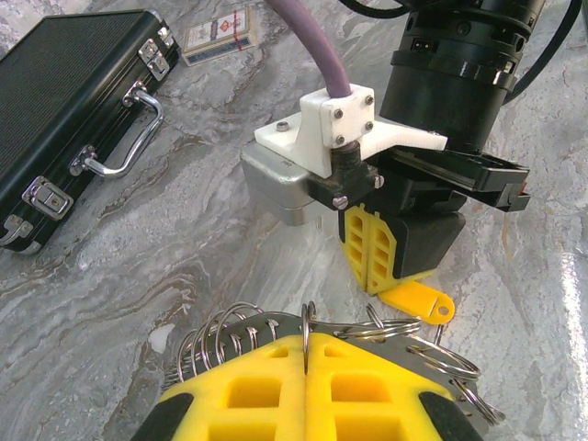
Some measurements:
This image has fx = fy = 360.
Question: Please tell me the depth of the yellow tag as seen from the camera. Reply in plain English.
Answer: Looks like 8.6 in.

